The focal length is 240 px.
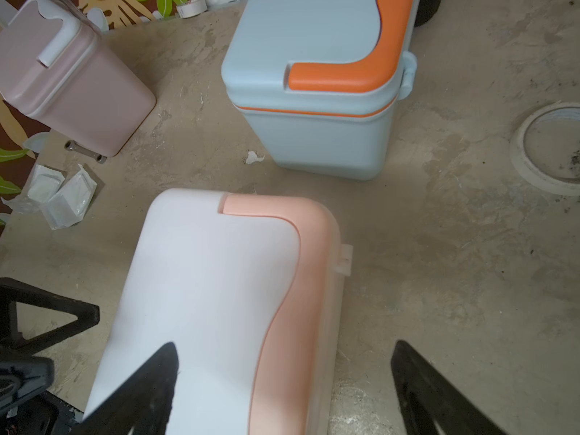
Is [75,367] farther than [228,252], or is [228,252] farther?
[75,367]

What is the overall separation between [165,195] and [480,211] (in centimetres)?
31.9

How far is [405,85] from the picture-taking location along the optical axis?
189 mm

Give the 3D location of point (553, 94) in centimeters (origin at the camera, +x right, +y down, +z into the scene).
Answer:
(29.4, -12.8, 28.3)

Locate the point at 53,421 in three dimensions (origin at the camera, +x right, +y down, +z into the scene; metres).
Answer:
(-0.340, 0.273, 0.338)

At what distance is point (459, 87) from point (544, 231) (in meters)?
0.182

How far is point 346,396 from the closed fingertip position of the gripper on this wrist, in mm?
209

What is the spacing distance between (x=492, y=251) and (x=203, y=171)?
387 millimetres

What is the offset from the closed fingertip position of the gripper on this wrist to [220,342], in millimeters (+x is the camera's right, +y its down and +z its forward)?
(-45, 29, 70)

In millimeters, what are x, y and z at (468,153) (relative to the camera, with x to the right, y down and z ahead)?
(205, -69, 289)

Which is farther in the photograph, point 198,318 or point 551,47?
point 551,47

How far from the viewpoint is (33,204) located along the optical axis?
48.2 cm

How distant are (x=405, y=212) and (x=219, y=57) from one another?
42.6 cm

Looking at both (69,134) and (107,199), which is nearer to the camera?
(69,134)

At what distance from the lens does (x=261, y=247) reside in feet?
0.569

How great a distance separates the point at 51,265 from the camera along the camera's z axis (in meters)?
0.434

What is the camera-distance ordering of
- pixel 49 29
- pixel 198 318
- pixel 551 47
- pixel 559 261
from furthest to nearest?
pixel 49 29
pixel 551 47
pixel 559 261
pixel 198 318

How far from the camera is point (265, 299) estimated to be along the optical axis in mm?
164

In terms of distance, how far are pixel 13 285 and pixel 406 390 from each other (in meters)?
0.280

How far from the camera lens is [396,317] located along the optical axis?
0.262 m

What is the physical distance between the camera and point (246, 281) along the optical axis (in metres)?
0.170

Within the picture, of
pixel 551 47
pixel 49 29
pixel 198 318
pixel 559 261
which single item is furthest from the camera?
pixel 49 29

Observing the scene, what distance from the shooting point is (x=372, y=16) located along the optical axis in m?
0.183

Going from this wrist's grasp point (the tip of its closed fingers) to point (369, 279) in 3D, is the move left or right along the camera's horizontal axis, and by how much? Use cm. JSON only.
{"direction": "right", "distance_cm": 9.2}

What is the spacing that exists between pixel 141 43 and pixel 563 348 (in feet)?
2.739

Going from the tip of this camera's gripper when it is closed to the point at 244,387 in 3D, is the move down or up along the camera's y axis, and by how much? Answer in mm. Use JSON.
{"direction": "down", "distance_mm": 51}

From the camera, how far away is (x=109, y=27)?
0.655 meters
